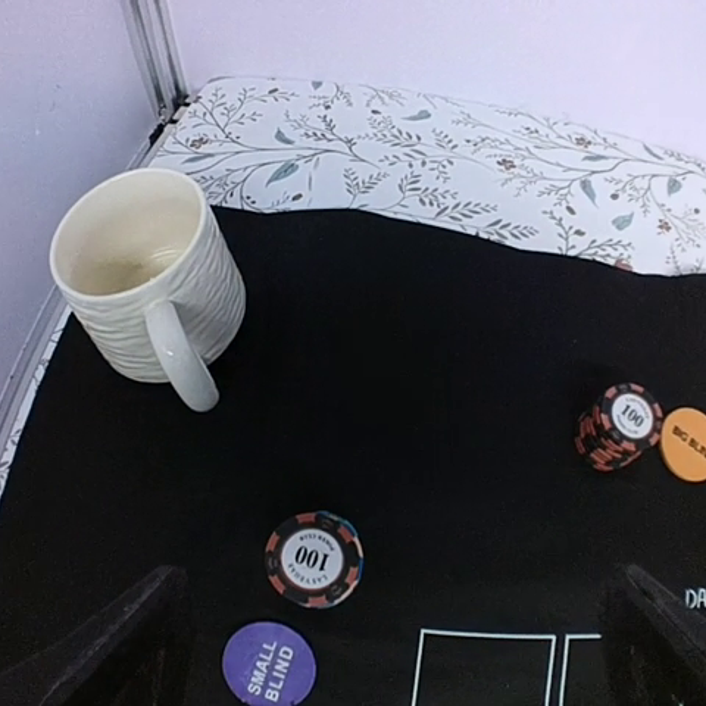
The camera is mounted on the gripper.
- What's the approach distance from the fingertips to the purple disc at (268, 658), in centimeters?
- 5.9 centimeters or so.
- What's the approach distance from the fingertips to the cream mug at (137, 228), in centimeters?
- Still 20.7 centimeters.
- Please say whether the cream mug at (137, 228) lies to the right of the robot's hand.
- No
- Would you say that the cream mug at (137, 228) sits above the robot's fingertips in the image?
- Yes.
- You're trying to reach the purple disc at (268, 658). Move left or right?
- Confirmed: left.
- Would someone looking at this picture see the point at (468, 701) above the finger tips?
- No.
